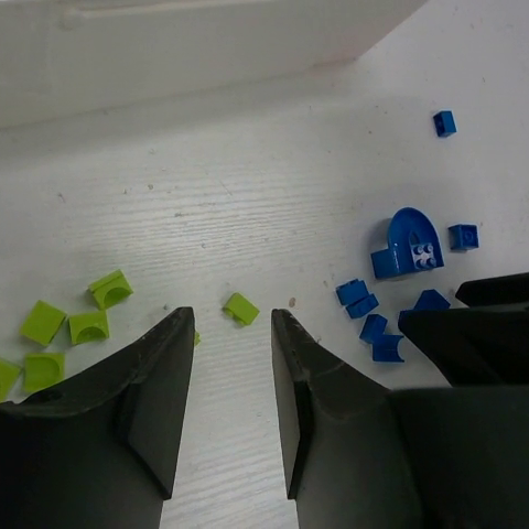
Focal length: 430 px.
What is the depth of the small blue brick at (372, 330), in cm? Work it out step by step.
Physical span ≈ 1.7 cm
Endpoints: (367, 342), (380, 315)
Span in pixels = √((380 − 367)² + (342 − 315)²) = 30 px
Depth = focal length × physical span ÷ span in pixels = 430 × 1.7 ÷ 30 = 24.4 cm
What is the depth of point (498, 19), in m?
0.346
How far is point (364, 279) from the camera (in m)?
0.262
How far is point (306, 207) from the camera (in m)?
0.255
